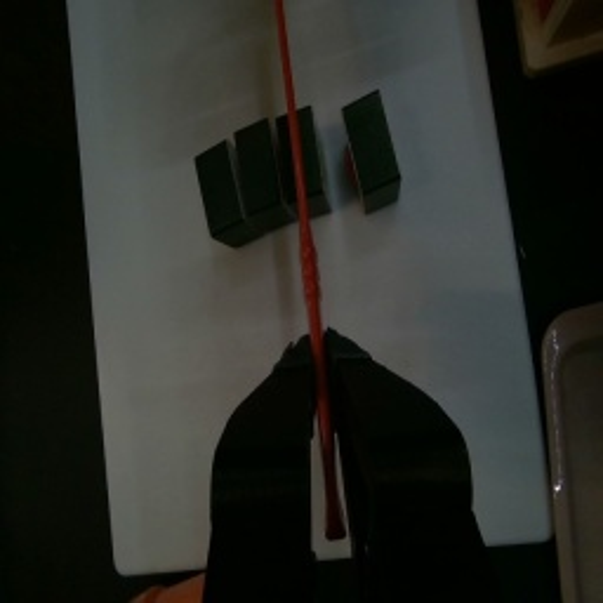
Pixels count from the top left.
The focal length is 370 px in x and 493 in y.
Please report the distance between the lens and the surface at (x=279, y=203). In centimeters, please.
Approximately 20.0 cm
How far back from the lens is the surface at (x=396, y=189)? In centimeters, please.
Approximately 19.8 cm
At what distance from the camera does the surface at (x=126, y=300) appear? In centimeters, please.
Approximately 26.3 cm
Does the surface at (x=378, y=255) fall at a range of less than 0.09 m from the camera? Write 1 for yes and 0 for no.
0
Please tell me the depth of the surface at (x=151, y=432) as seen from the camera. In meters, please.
Approximately 0.252 m
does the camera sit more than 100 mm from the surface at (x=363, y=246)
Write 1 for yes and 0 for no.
1
